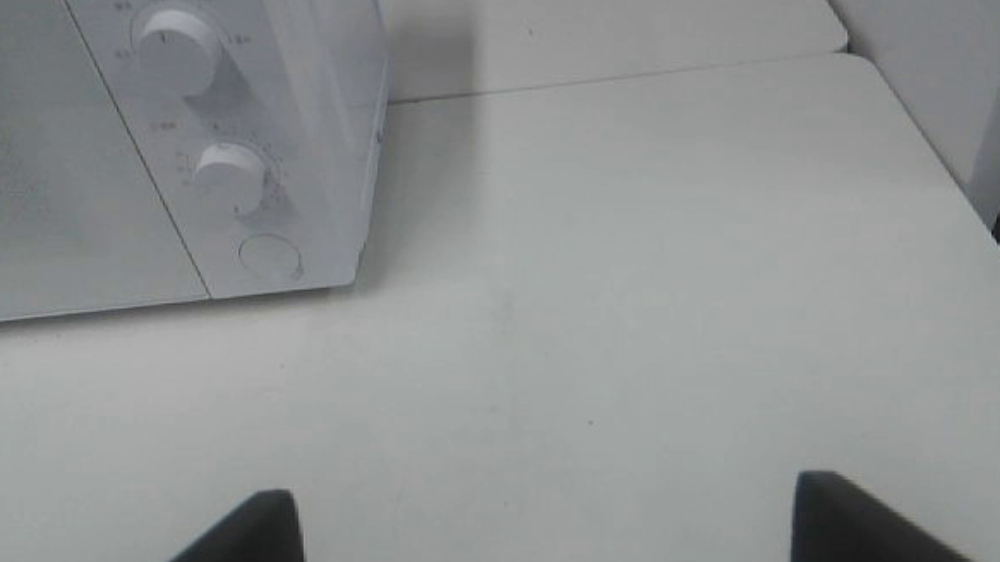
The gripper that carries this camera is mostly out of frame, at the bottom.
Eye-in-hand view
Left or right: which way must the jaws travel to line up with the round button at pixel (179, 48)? left
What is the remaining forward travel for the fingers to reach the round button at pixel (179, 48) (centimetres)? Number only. 32.5
